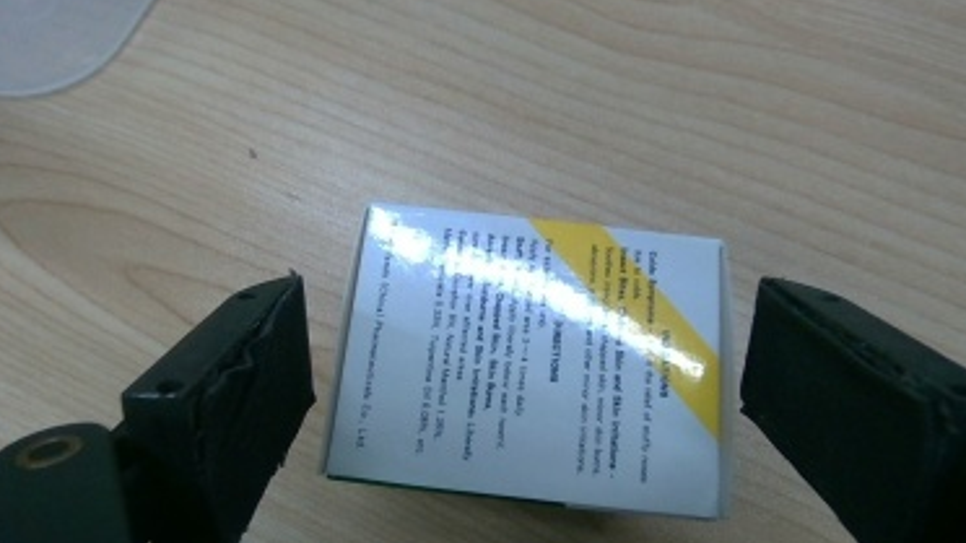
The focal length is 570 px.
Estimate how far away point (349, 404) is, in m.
0.089
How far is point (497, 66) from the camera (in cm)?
15.4
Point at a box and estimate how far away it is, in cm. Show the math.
Location: (533, 370)
Edge pixels: (344, 337), (731, 382)
Size in the image = √((731 − 344)² + (382 − 337)²) = 390 px
Actual size ≈ 6.2 cm
Depth = focal length × actual size / size in the image = 570 × 6.2 / 390 = 9.1 cm
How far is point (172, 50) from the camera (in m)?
0.153
